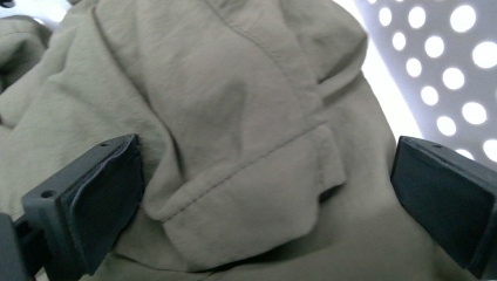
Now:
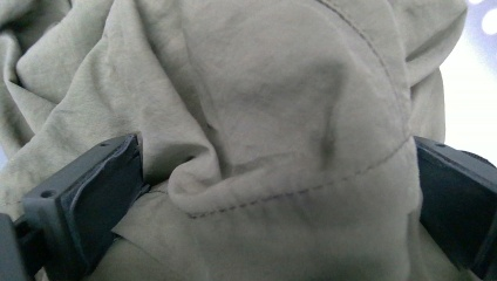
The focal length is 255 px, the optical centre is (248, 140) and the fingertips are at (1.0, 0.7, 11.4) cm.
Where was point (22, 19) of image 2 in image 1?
[7, 66]
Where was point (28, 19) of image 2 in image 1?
[11, 66]
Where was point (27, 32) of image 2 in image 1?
[11, 75]
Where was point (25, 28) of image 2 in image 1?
[10, 73]
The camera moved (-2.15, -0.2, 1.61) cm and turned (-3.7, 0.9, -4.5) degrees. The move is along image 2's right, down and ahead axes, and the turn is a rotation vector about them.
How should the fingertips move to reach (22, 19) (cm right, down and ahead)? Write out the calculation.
Match in image 1: (7, 66)
Lens distortion: small, but the shift is too small to rely on once the turn is undone
Depth ≈ 12.5 cm
Right of the camera = (x − centre x) × depth ÷ focal length = (22 − 248) × 12.5 ÷ 255 = -11.1 cm
Down from the camera = (y − centre y) × depth ÷ focal length = (19 − 140) × 12.5 ÷ 255 = -5.9 cm
Offset = (right, down, depth) − fingertips = (-11.1, -5.9, 12.5) − (1.0, 0.7, 11.4) = (-12.1, -6.6, 1.1) cm
If I closed now, would that point be between the fingertips? no
